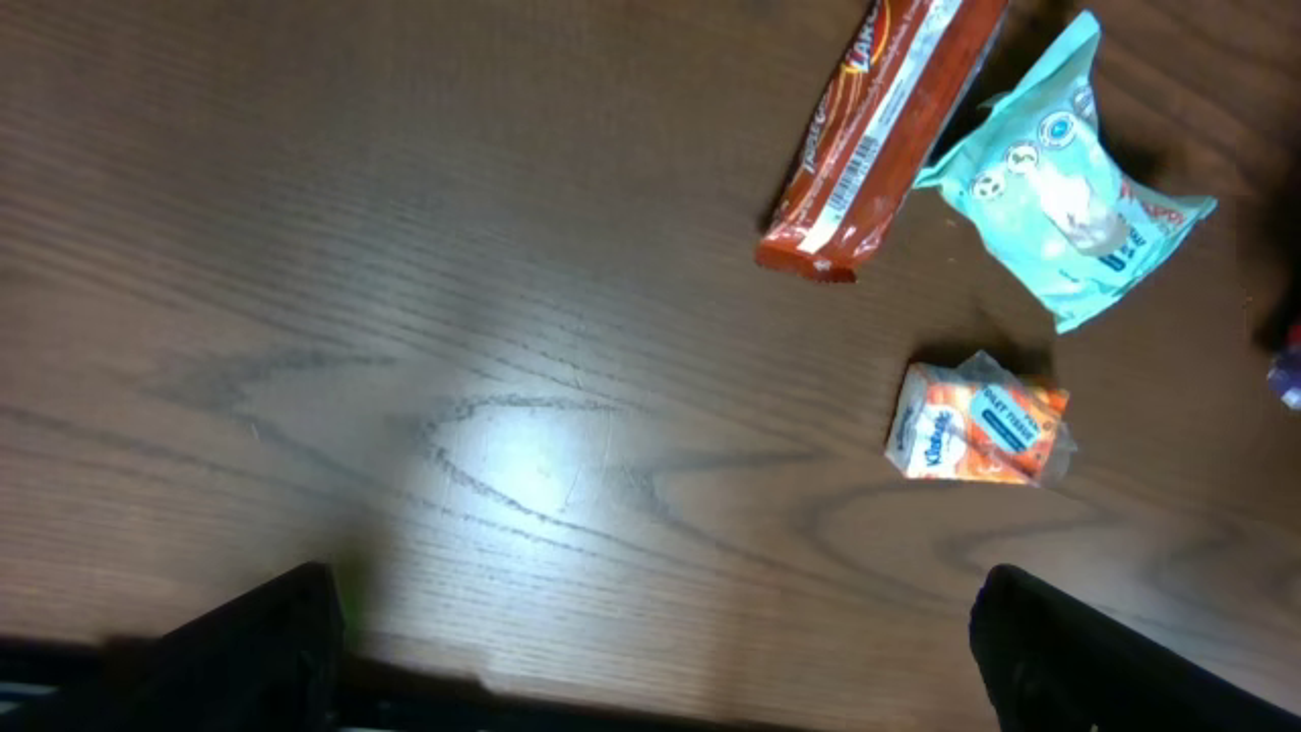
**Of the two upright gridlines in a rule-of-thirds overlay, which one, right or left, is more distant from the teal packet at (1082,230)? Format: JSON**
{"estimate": "left"}

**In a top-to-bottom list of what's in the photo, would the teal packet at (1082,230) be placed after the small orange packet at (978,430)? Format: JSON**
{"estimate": "no"}

